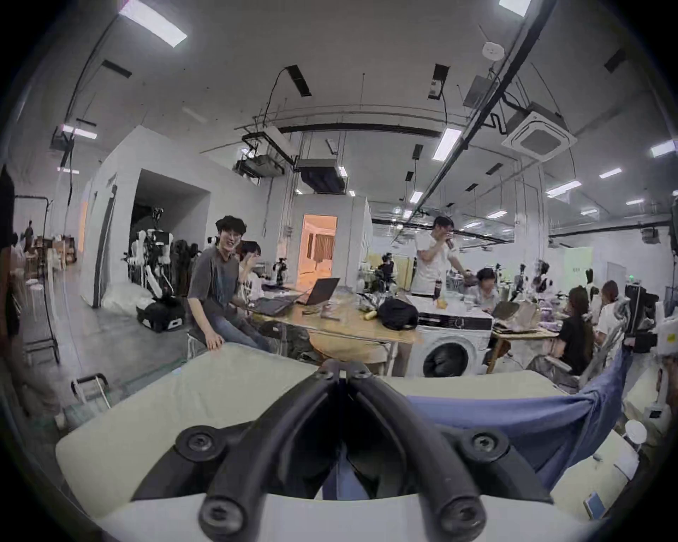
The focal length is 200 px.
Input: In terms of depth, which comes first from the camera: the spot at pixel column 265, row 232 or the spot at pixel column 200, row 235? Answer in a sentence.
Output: The nearer one is the spot at pixel column 200, row 235.
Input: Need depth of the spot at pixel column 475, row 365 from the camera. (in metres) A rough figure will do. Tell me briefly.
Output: 1.1 metres, roughly.
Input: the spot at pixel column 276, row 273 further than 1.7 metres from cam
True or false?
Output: true
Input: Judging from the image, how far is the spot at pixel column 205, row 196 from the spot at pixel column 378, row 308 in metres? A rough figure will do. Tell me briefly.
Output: ~4.7 metres
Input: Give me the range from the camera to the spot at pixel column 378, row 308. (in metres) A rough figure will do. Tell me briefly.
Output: Roughly 1.3 metres from the viewpoint.
